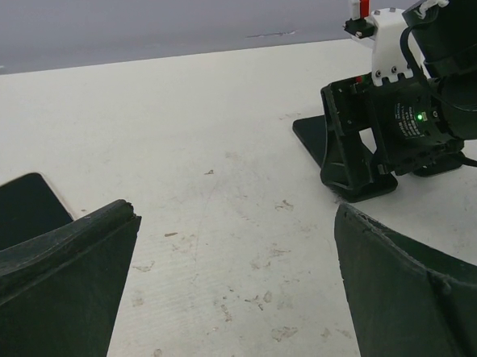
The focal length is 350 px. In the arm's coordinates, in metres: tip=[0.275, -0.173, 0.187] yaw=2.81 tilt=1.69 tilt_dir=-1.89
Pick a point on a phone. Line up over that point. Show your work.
Phone: at (18, 211)
Where the gripper would land: (222, 352)
Gap right in the image ≈ -0.208 m
Gap up in the image ≈ 0.118 m
Image right, in the arm's axes = (cos(yaw), sin(yaw)) = (cos(2.81), sin(2.81)) = (-0.946, 0.326)
Image up, in the arm's axes = (-sin(yaw), cos(yaw)) = (-0.326, -0.946)
Move = gap right × image right + gap up × image up = -0.208 × (-0.946, 0.326) + 0.118 × (-0.326, -0.946) = (0.158, -0.179) m
Target = tip + move = (0.275, -0.173) + (0.158, -0.179) = (0.433, -0.352) m
Length of the move = √(0.158² + (-0.179)²) = 0.239 m
Lined up before moving (within 0.02 m)? 0.239 ≥ 0.02, so no
